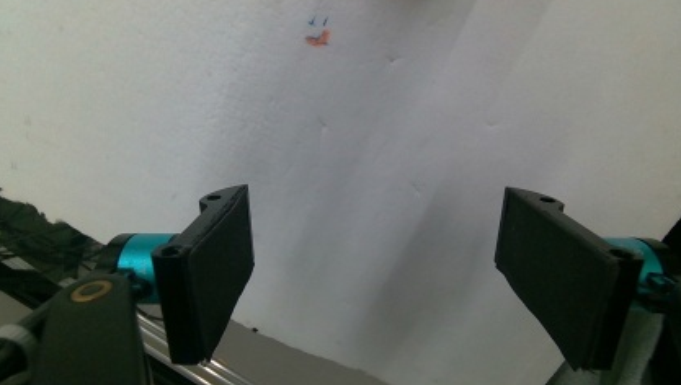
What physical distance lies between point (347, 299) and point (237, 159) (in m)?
0.078

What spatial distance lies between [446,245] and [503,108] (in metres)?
0.057

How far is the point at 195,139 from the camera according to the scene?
15.7cm

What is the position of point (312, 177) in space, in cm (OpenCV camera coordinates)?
(-1.2, -0.7, 14.9)

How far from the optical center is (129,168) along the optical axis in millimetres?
167

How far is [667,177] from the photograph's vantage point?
12.2cm

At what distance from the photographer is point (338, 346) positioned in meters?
0.164

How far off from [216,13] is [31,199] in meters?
0.141

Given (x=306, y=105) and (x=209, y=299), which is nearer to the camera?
(x=209, y=299)

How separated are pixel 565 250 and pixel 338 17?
10.9 centimetres

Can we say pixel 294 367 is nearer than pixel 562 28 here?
No

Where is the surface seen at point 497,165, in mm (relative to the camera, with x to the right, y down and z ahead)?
(59, -10, 133)

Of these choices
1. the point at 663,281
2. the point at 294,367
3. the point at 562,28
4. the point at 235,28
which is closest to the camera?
the point at 663,281

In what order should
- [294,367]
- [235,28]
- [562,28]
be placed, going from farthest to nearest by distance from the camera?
[294,367] → [235,28] → [562,28]

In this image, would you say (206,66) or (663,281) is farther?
(206,66)

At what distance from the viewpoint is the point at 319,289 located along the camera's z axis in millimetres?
160

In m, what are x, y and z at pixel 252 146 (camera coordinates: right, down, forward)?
(-0.038, -0.020, 0.152)

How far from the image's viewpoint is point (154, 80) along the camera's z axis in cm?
15.5

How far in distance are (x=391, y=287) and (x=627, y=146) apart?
0.333 feet

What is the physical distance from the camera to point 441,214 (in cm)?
14.1

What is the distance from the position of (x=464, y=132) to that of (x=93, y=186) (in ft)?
0.573

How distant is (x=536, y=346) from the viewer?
144mm

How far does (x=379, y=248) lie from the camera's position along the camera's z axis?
150 mm
